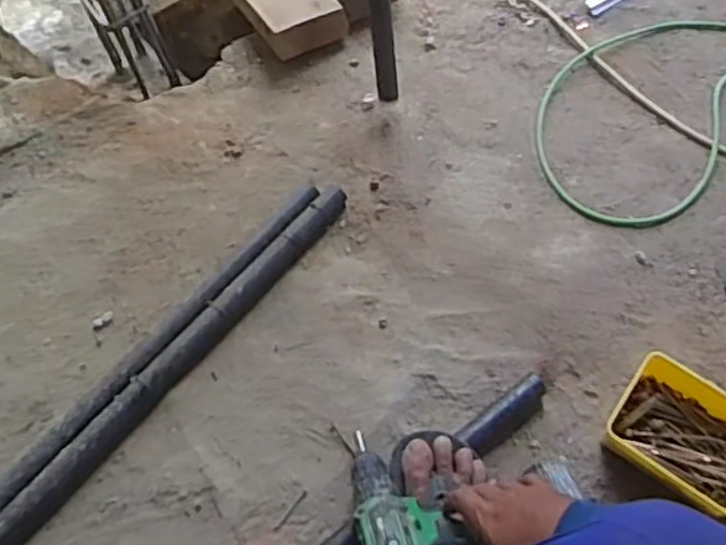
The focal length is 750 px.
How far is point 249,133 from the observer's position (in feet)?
3.507

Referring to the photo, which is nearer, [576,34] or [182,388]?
[182,388]

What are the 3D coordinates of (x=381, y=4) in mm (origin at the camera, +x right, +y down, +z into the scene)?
(24, -343, 948)

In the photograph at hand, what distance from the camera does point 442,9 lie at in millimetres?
1146

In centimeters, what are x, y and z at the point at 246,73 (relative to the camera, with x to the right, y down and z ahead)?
(-17.1, -29.6, 112.3)

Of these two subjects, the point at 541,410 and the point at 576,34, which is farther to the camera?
the point at 576,34

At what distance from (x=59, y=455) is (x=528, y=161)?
672 millimetres

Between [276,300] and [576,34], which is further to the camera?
[576,34]

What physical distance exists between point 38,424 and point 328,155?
48.3 cm

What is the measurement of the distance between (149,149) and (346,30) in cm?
33.9

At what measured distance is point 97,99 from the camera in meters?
1.105

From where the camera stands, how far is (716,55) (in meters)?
1.057

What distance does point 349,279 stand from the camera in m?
0.954

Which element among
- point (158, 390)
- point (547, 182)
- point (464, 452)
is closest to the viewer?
point (464, 452)

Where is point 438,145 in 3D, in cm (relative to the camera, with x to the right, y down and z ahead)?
(10.6, -17.7, 103.4)

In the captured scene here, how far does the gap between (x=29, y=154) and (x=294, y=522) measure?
0.625 m

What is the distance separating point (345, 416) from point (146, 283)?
312 mm

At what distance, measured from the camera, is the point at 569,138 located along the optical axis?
1.022 m

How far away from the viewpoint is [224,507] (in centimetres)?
83.6

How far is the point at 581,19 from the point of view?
110.8cm

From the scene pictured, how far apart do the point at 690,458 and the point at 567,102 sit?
1.705 ft

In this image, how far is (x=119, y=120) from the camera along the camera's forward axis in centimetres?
109.0

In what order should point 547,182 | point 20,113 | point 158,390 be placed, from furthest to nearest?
point 20,113 > point 547,182 > point 158,390
